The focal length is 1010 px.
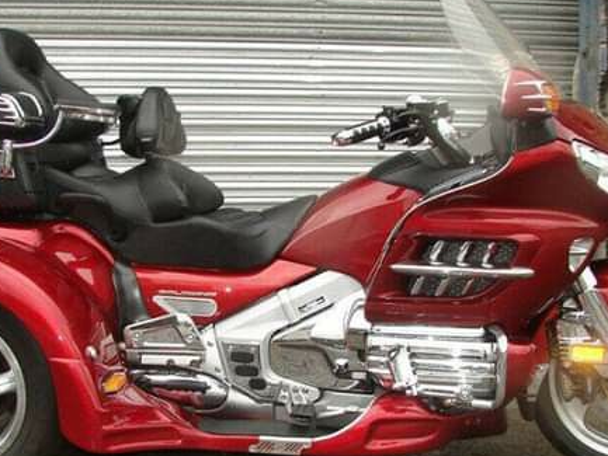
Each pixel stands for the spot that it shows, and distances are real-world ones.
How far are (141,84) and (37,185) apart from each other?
215 cm

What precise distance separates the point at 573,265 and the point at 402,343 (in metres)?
0.64

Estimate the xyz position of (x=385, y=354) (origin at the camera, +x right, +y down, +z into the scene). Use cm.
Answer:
(28, 43, 342)

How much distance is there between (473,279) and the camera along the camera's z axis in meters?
3.41

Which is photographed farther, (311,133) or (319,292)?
(311,133)

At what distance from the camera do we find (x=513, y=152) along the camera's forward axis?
3.34 meters

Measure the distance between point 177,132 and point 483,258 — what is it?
4.10 ft

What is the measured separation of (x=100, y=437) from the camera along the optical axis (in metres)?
3.36

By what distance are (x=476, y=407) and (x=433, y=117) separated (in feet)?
3.21

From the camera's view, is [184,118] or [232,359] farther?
[184,118]

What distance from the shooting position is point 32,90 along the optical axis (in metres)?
3.48

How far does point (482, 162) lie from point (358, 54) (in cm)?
255

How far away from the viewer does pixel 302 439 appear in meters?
3.39

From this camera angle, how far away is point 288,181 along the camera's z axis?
580 centimetres

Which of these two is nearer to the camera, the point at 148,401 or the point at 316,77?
the point at 148,401

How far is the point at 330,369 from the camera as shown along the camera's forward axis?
3508 millimetres

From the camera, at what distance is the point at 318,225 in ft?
11.5

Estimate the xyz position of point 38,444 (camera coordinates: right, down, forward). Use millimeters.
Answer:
(-895, 728, 3364)

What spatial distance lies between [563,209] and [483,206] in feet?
0.91

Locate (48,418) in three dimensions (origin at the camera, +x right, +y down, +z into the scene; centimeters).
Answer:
(-86, 65, 338)

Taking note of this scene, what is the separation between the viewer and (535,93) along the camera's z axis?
10.7 feet
